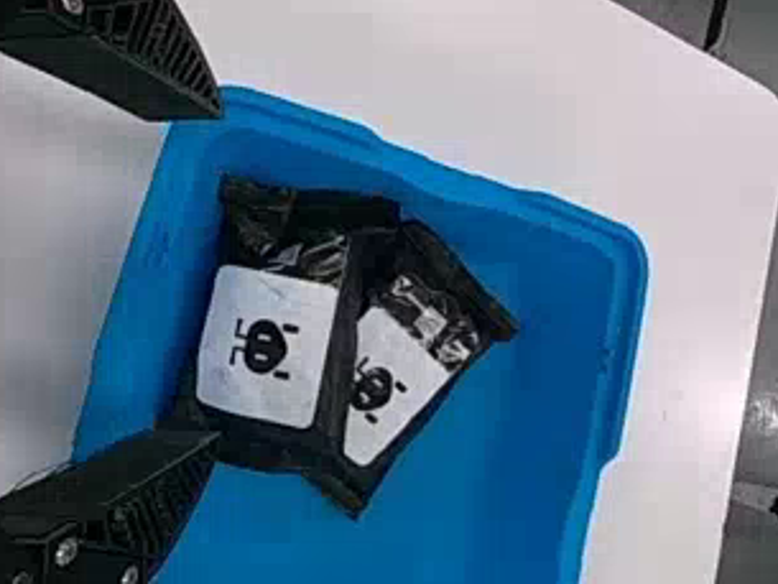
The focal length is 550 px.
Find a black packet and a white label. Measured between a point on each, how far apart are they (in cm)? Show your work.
Black packet: pixel (304, 238), depth ≈ 25.7 cm
White label: pixel (266, 330), depth ≈ 24.1 cm
Difference in the image plane ≈ 4.3 cm
Depth difference = 25.7 - 24.1 = 1.6 cm
Straight-line distance = sqrt(difference in the image plane^2 + depth difference^2) = sqrt(4.3^2 + 1.6^2) = 4.6 cm
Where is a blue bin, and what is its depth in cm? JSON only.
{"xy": [480, 506], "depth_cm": 33.0}
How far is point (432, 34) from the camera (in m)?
0.340
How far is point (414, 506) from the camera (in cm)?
31.8
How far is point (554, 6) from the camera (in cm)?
37.6
